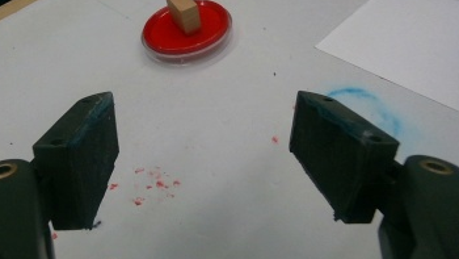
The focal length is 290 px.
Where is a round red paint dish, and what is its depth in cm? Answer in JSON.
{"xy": [177, 47], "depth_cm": 22.9}
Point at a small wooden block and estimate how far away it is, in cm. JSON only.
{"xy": [182, 7], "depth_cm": 22.1}
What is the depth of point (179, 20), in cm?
23.3
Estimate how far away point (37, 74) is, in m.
0.270
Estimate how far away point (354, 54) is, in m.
0.209
